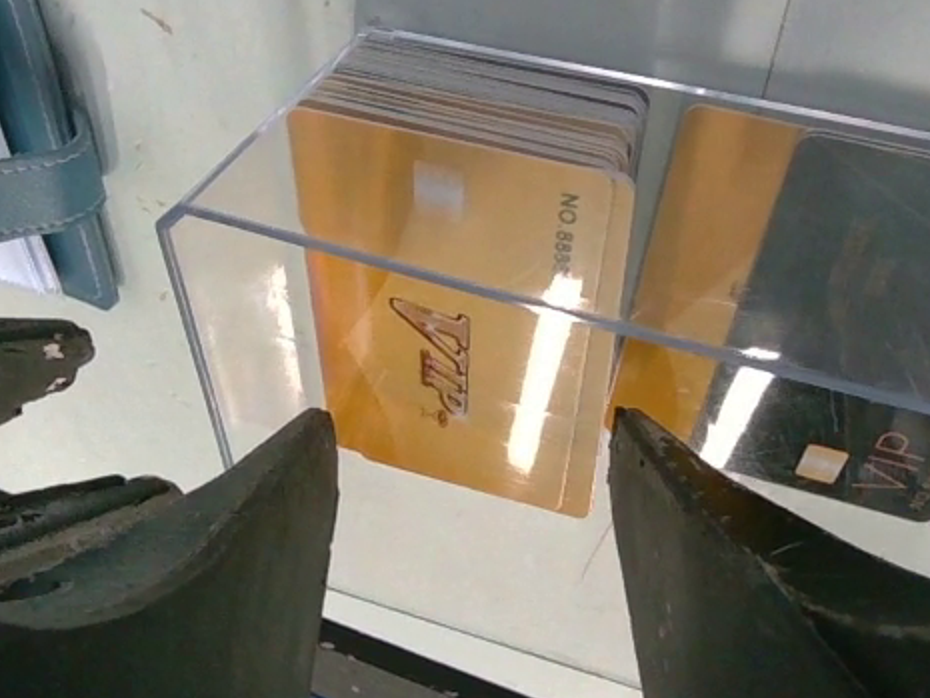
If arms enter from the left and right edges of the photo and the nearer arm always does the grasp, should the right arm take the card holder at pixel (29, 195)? No.
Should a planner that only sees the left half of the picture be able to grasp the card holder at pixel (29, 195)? Yes.
